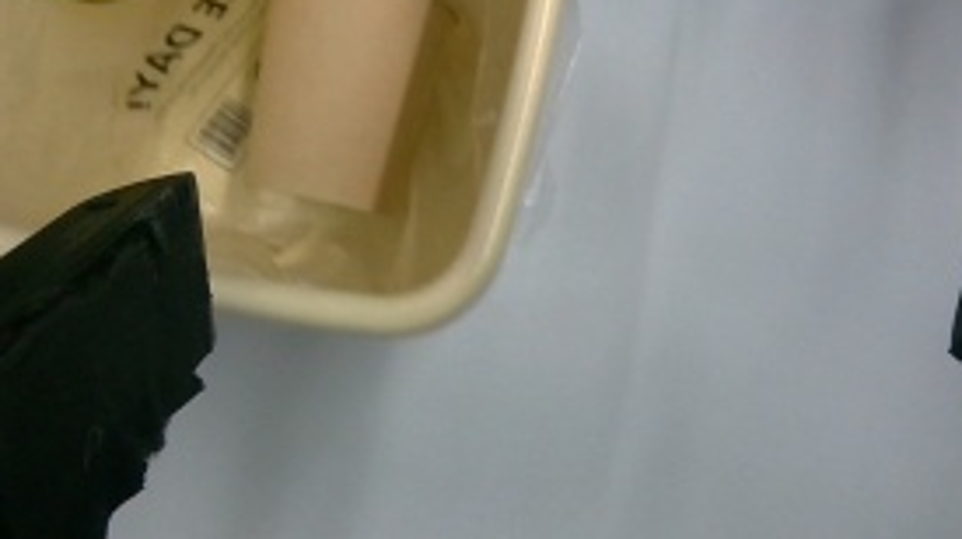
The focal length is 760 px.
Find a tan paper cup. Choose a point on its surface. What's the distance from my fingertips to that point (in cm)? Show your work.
Where the fingertips would meet: at (575, 229), depth ~ 11.4 cm
Tan paper cup: at (341, 75), depth ~ 25.6 cm
Ahead = object depth - fingertip depth = 25.6 - 11.4 = 14.2 cm
Right of the fingertips ~ -6.7 cm
Down from the fingertips ~ -4.2 cm
Total distance = sqrt(ahead**2 + right**2 + down**2) = sqrt(14.2**2 + (-6.7)**2 + (-4.2)**2) = 16.3 cm
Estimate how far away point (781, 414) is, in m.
0.310
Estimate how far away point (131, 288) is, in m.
0.073
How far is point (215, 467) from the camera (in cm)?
29.9
